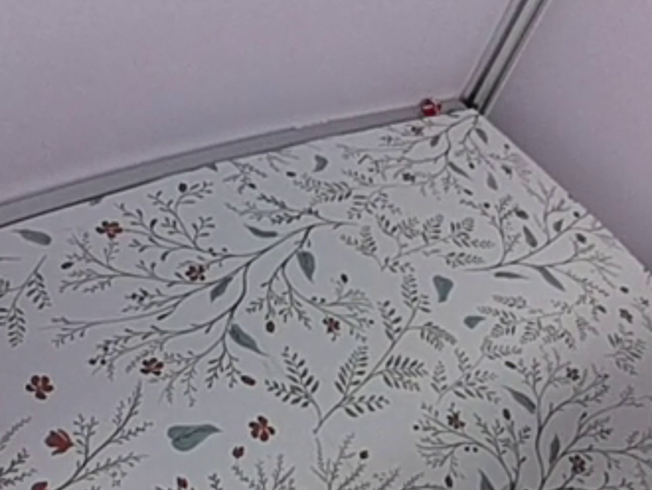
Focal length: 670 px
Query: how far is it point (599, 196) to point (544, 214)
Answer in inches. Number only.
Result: 5.1
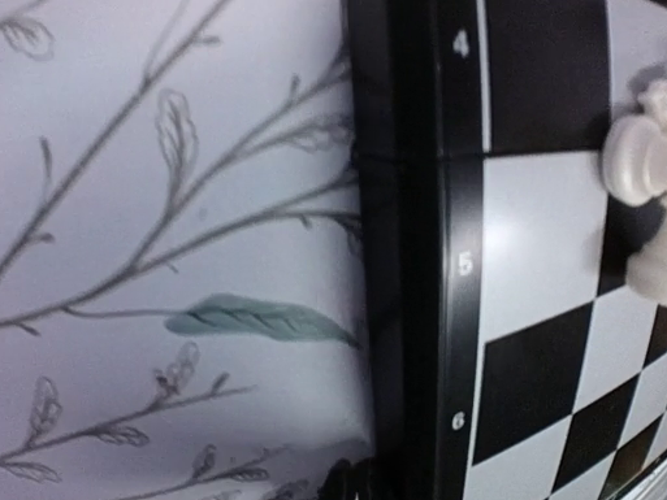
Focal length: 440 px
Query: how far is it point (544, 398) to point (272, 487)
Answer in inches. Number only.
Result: 2.4
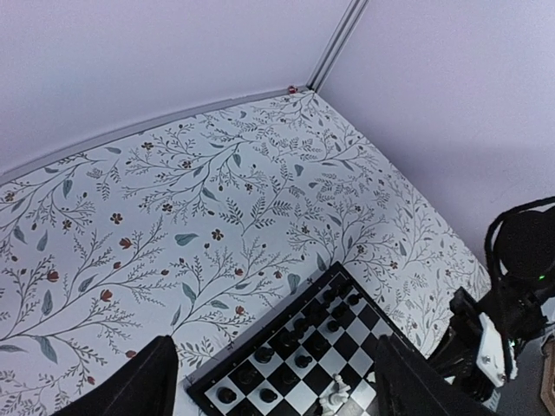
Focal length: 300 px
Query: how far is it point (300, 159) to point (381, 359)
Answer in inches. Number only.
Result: 19.6
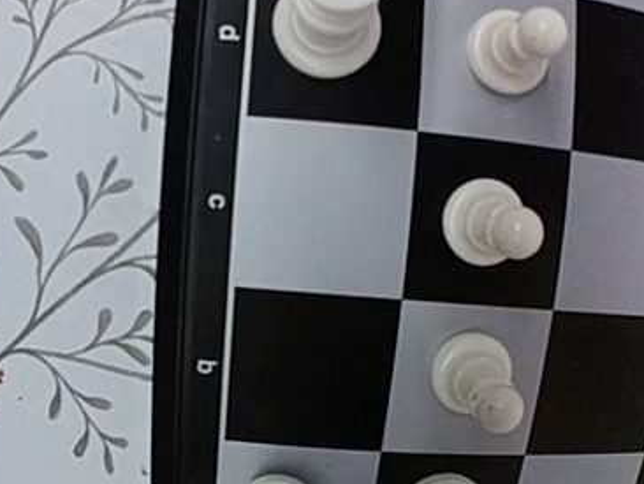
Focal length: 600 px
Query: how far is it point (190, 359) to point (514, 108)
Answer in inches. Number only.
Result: 3.1
